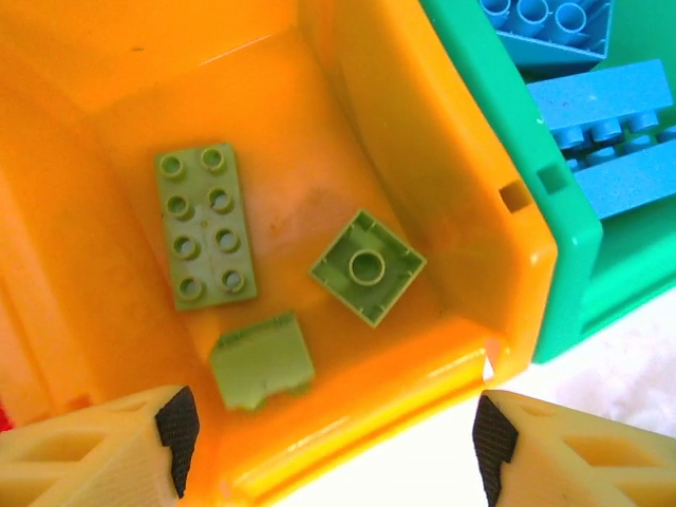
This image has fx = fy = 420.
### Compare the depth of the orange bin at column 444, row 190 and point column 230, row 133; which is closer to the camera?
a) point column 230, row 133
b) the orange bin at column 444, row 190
b

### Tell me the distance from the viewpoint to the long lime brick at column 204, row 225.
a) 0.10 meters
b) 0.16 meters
b

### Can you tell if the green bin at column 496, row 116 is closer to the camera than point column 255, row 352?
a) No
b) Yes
b

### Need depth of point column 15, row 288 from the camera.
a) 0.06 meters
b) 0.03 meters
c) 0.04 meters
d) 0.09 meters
d

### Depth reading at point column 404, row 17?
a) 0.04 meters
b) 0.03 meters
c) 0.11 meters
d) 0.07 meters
c

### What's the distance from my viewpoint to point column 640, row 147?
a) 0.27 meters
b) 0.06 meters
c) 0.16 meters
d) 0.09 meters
c

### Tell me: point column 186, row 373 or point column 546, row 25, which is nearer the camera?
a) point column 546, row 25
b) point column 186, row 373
b

